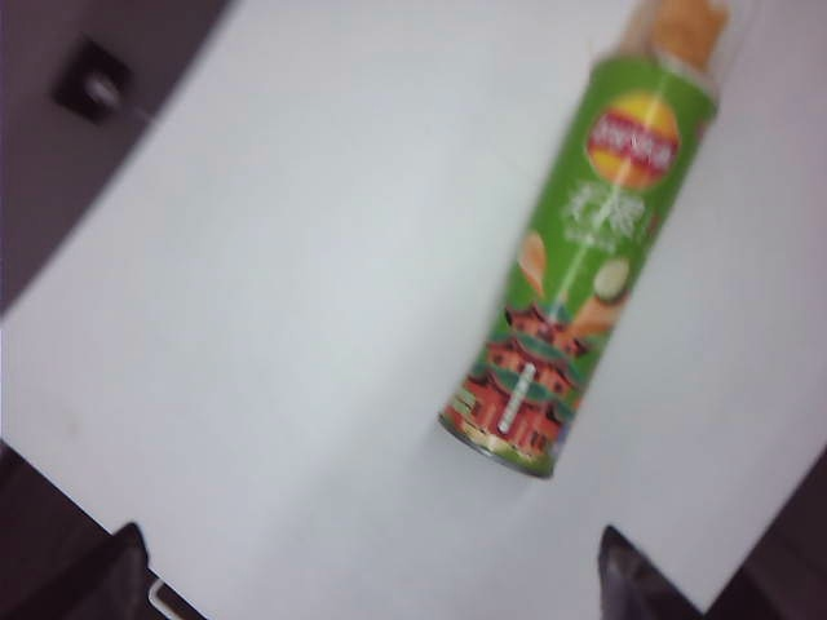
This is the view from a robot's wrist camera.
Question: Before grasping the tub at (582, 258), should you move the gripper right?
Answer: Yes

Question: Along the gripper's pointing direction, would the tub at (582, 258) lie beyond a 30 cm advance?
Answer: No

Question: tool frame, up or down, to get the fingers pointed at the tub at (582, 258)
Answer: Down

